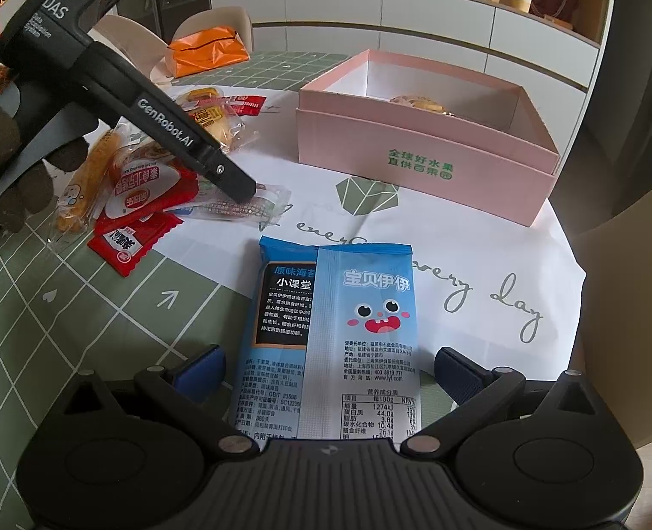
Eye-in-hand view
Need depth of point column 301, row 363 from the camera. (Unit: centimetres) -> Roughly 13.4 centimetres.
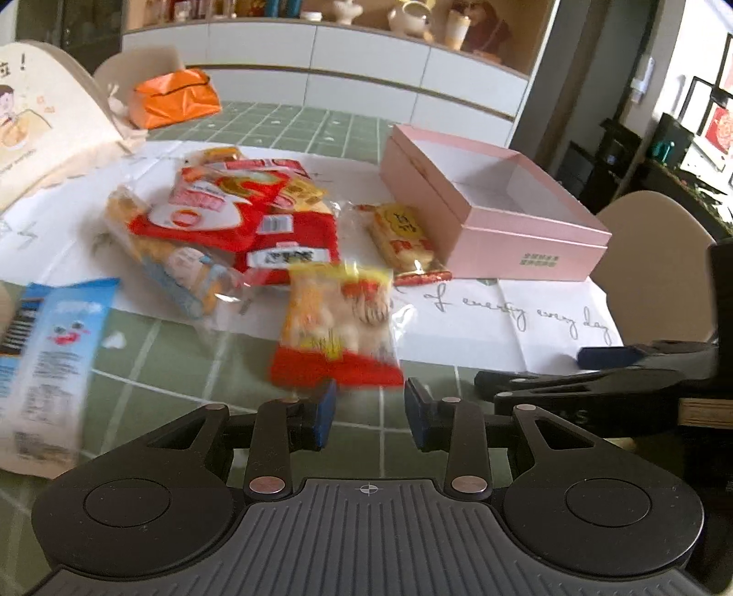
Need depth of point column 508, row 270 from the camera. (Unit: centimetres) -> Roughly 28.6 centimetres.
